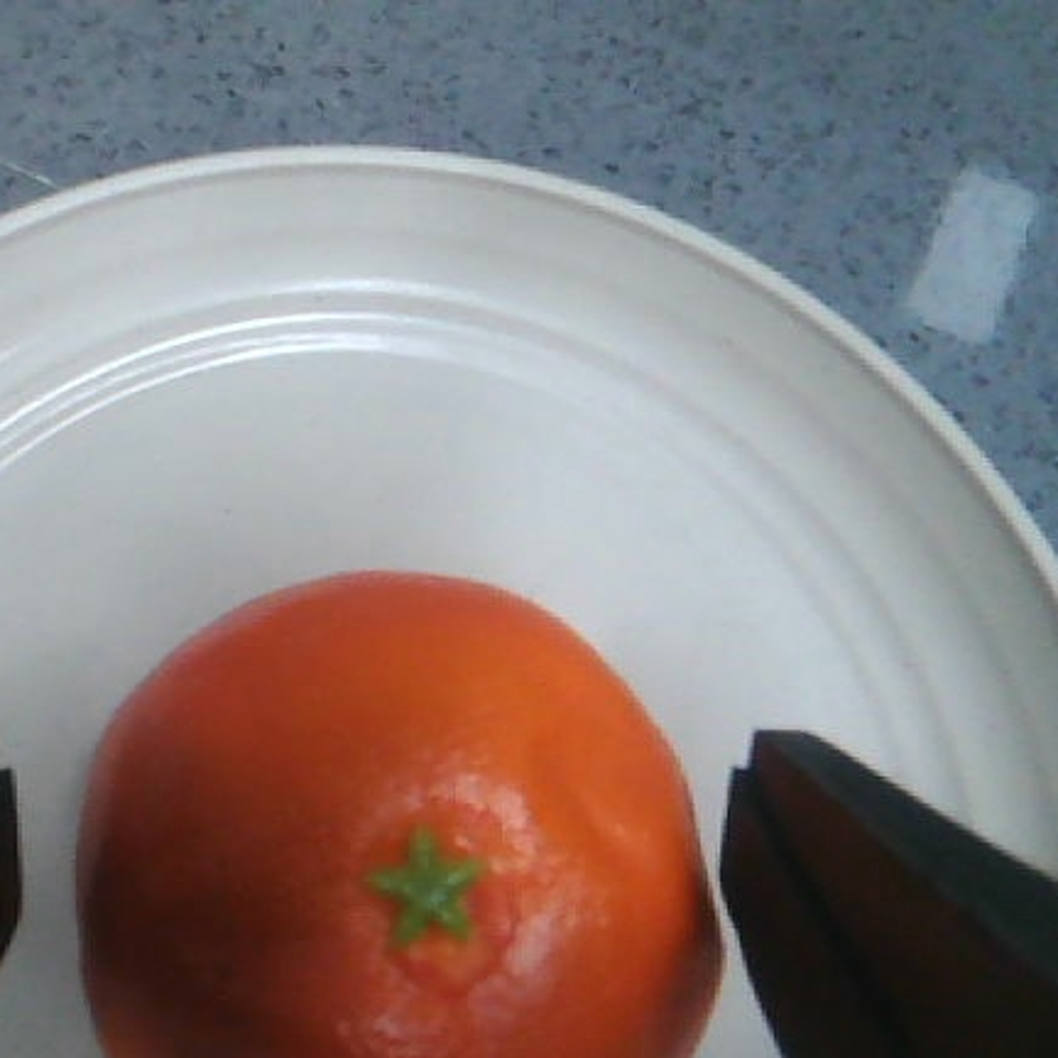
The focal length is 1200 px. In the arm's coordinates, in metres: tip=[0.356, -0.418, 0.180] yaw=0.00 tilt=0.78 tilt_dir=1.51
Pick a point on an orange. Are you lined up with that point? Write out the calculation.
Orange: at (400, 931)
Spot straight below the gripper: (366, 881)
Offset right in the image ≈ 0.003 m
Offset up in the image ≈ -0.005 m
Image right, in the arm's axes = (cos(yaw), sin(yaw)) = (cos(0.00), sin(0.00)) = (1.000, 0.000)
Image up, in the arm's axes = (-sin(yaw), cos(yaw)) = (0.000, 1.000)
Move = offset right × image right + offset up × image up = 0.003 × (1.000, 0.000) + (-0.005) × (0.000, 1.000) = (0.003, -0.005) m
Target = tip + move = (0.356, -0.418) + (0.003, -0.005) = (0.359, -0.423) m
Length of the move = √(0.003² + (-0.005)²) = 0.006 m
Lined up (within 0.02 m)? 0.006 < 0.02, so yes
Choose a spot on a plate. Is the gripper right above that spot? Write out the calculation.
Plate: at (199, 385)
Spot straight below the gripper: (366, 881)
Offset right in the image ≈ -0.023 m
Offset up in the image ≈ 0.078 m
Image right, in the arm's axes = (cos(yaw), sin(yaw)) = (cos(0.00), sin(0.00)) = (1.000, 0.000)
Image up, in the arm's axes = (-sin(yaw), cos(yaw)) = (0.000, 1.000)
Move = offset right × image right + offset up × image up = -0.023 × (1.000, 0.000) + 0.078 × (0.000, 1.000) = (-0.023, 0.078) m
Target = tip + move = (0.356, -0.418) + (-0.023, 0.078) = (0.333, -0.340) m
Length of the move = √((-0.023)² + 0.078²) = 0.081 m
Lined up (within 0.02 m)? 0.081 ≥ 0.02, so no
